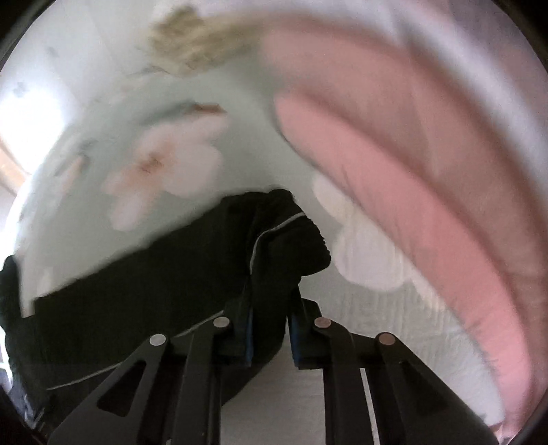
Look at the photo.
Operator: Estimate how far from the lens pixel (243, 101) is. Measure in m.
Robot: 0.301
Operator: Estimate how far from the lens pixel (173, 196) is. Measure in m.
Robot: 0.231
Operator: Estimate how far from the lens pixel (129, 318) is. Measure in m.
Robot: 0.141
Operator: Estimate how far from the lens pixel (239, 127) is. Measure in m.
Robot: 0.268
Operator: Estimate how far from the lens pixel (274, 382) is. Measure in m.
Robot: 0.133
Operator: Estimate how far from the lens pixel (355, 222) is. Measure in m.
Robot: 0.182
